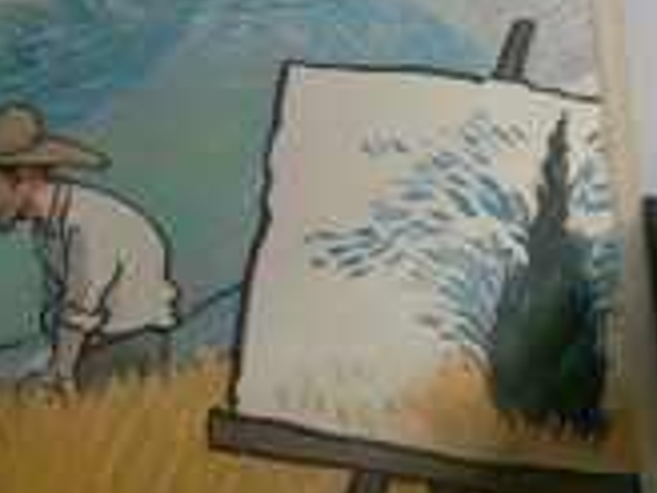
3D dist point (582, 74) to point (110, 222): 2 inches
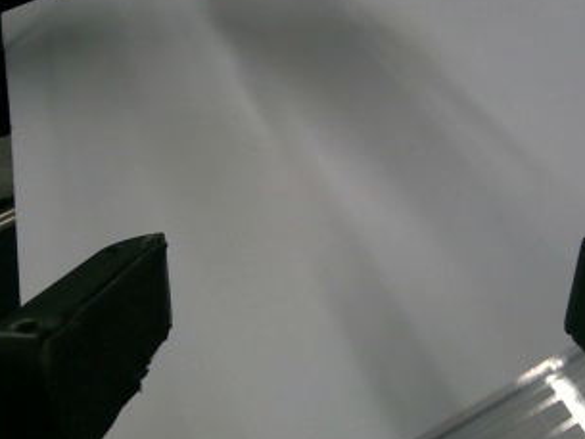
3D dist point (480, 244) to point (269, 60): 9 inches
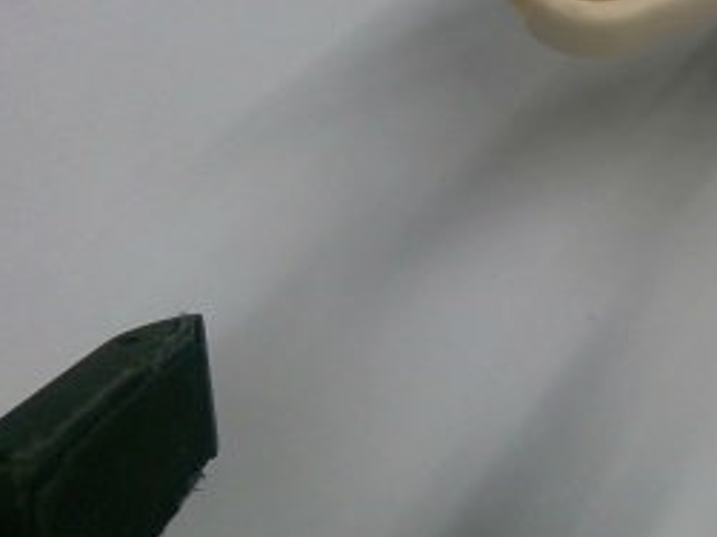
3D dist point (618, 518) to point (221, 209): 6 inches
